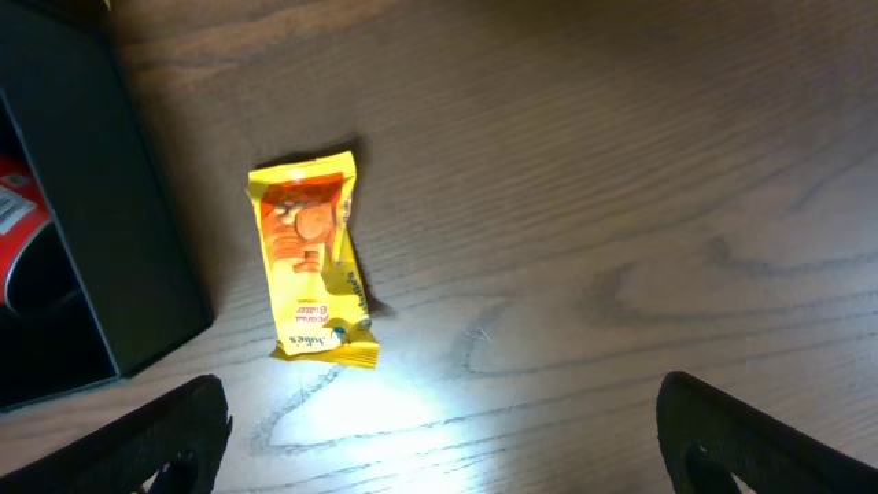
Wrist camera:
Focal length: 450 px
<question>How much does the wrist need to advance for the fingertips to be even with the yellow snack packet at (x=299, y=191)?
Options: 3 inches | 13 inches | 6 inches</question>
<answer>6 inches</answer>
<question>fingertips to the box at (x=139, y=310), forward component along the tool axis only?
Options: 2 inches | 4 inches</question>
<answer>4 inches</answer>
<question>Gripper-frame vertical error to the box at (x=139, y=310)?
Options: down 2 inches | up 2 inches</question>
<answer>down 2 inches</answer>
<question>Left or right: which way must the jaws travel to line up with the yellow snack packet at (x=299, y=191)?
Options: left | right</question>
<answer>left</answer>
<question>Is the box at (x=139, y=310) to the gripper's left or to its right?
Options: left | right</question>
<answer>left</answer>
